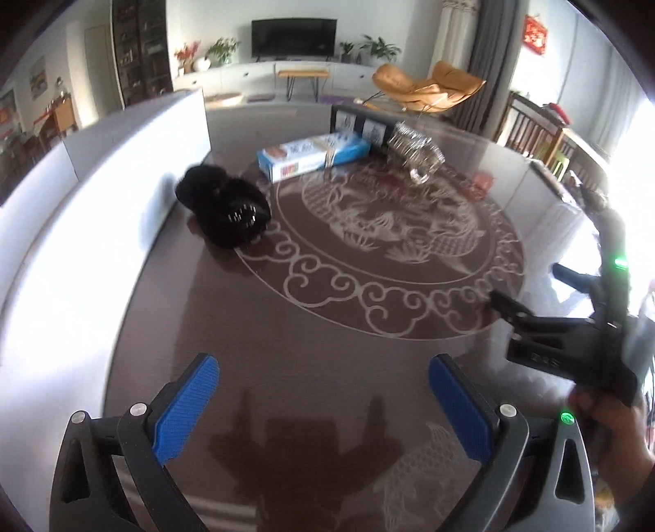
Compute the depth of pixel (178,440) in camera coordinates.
Approx. 2.5in
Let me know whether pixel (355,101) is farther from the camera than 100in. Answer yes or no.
No
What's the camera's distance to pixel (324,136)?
Approx. 10.6in
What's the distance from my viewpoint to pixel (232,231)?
Approx. 6.5in
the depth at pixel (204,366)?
Approx. 3.6in
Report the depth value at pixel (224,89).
Approx. 74.7in
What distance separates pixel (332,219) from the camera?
Approx. 8.6in
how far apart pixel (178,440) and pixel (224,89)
Approx. 115.4in
